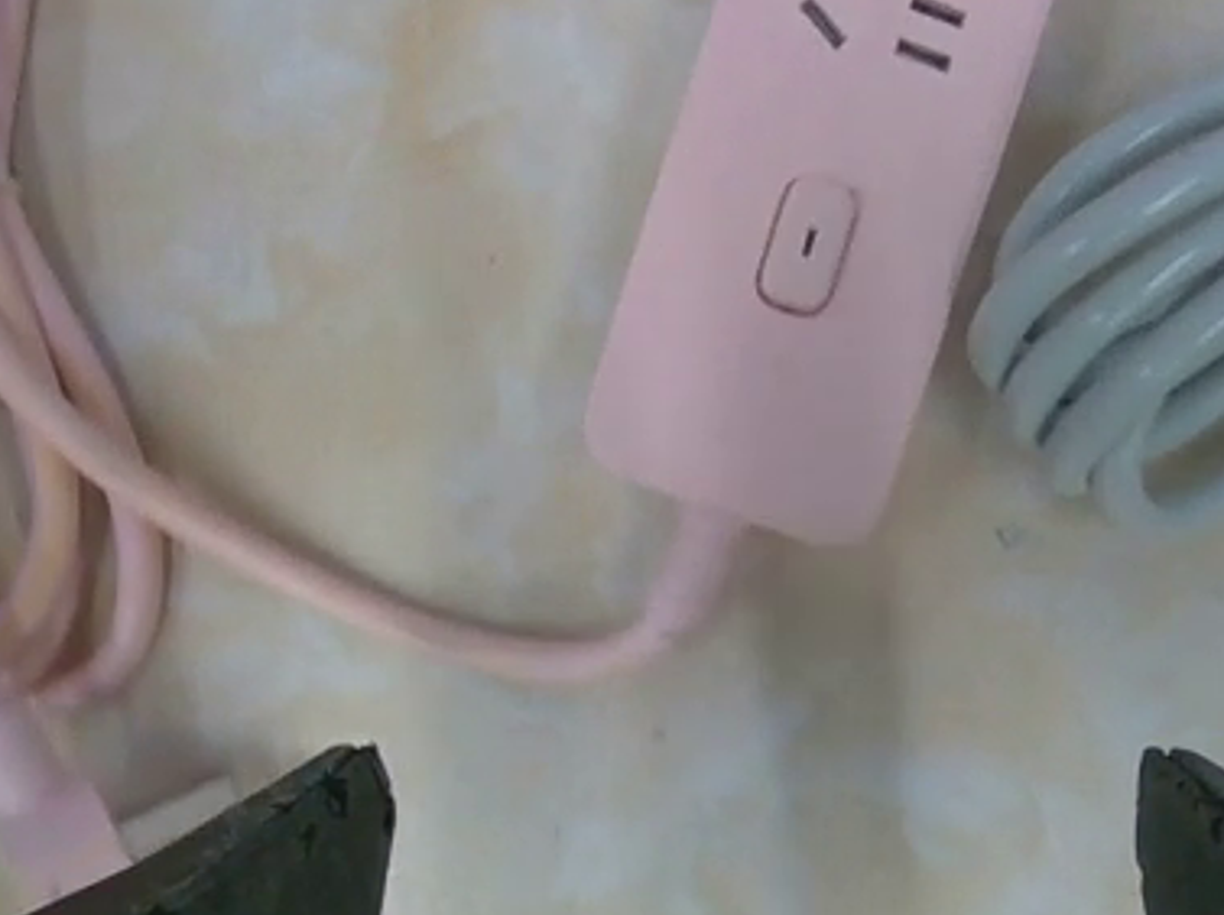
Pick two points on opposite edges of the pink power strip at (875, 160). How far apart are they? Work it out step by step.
True size: about 4.3 cm
Opposite edges: (686, 99), (986, 196)
Size in the image = sqrt((986 - 686)^2 + (196 - 99)^2) = 315 px
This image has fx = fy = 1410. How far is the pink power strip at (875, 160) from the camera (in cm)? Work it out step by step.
Depth = focal length * true size / size in the image = 1410 * 4.3 / 315 = 19.2 cm
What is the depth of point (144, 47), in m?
0.233
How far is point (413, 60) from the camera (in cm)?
22.8
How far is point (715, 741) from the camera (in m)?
0.224
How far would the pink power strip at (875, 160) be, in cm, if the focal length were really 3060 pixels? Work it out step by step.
Depth = focal length * true size / size in the image = 3060 * 4.3 / 315 = 41.8 cm
